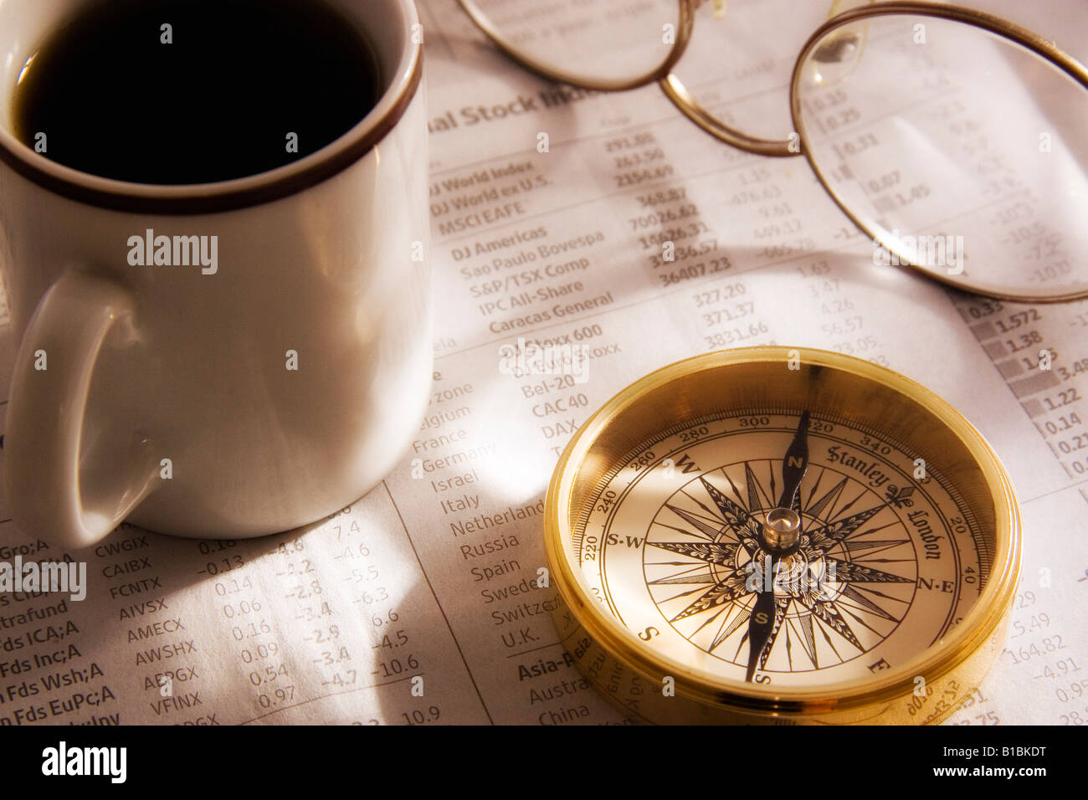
I'm wondering how far the brass compass at pixel 780,543 is from the compass bezel at pixel 795,395. No need to be exact. Answer: 25 mm
To grasp the compass bezel at pixel 795,395, what opening width is needed? No need to be exact. Answer: 69 mm
In the real world, how wide is the brass compass at pixel 780,543? No need to be exact. Answer: 70 mm
